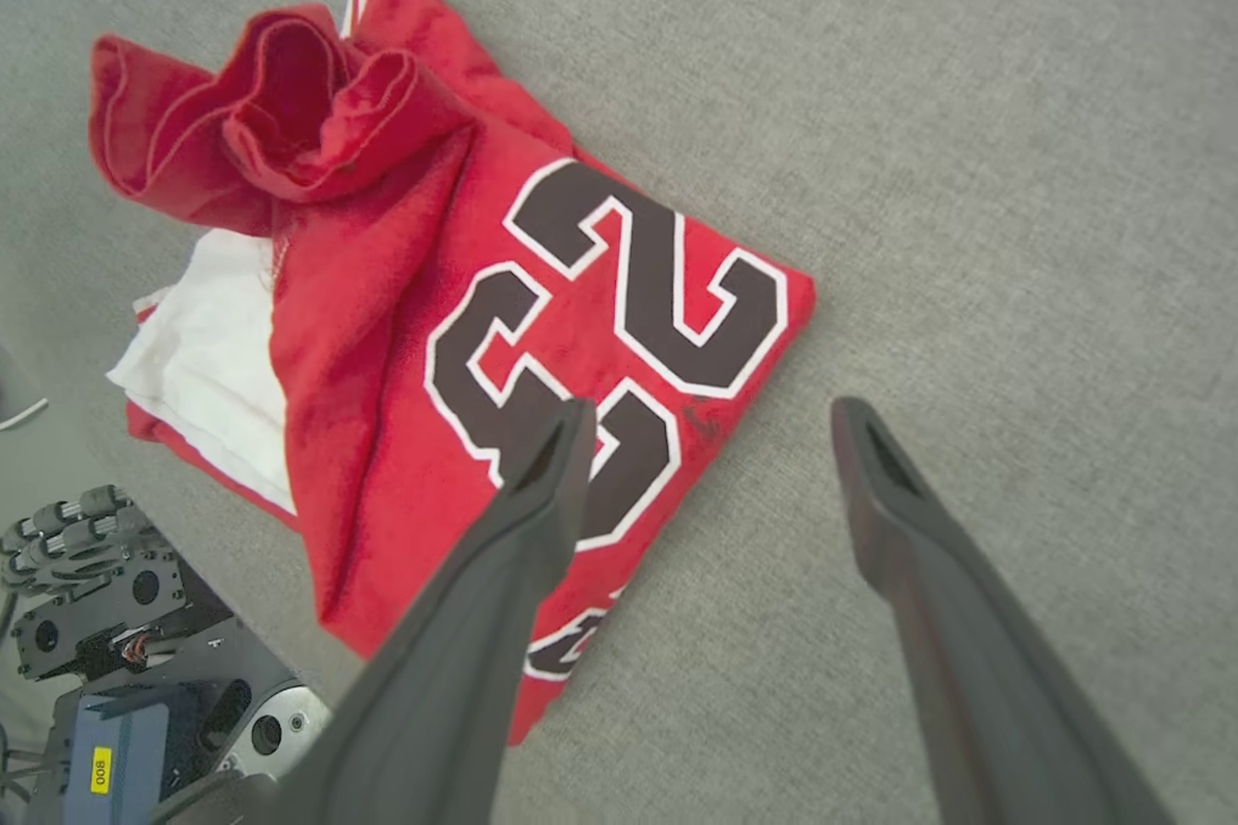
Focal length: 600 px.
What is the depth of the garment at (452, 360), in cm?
16.4
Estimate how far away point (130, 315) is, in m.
0.230
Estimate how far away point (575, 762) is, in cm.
18.6
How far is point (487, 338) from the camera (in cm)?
16.4
